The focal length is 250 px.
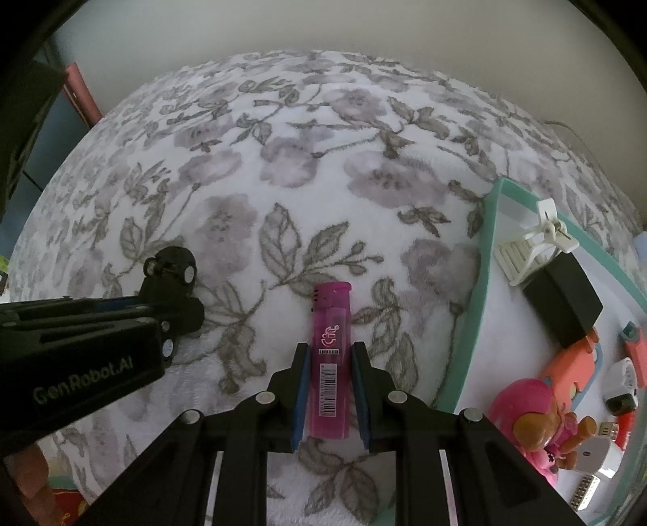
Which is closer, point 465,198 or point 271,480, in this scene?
point 271,480

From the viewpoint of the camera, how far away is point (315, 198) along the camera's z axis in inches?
6.42

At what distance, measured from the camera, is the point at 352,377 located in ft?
0.365

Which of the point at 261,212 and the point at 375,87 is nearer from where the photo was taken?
the point at 261,212

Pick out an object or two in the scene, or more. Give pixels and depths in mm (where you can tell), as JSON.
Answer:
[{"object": "pink lighter", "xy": [329, 360], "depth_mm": 119}, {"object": "floral blanket", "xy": [283, 182], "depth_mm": 170}, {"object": "black toy car", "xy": [171, 268], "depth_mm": 125}, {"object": "white clip", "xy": [533, 246], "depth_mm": 104}, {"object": "black box", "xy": [561, 307]}]

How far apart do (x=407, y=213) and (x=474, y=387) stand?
4.59 inches

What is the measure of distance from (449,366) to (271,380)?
93mm

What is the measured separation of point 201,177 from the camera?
18.2cm

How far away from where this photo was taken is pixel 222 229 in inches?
6.28

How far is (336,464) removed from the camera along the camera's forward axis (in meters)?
0.106

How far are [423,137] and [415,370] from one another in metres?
0.192

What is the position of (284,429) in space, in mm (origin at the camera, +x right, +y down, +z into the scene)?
(-14, 46, 69)

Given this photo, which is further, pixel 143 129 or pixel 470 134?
pixel 143 129

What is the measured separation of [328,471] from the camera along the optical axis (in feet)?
0.343

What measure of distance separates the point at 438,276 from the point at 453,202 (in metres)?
0.062

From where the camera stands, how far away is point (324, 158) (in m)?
0.177

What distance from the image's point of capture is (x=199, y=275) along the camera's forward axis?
14.8 cm

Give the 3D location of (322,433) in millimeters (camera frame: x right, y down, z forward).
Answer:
(-2, 72, 107)
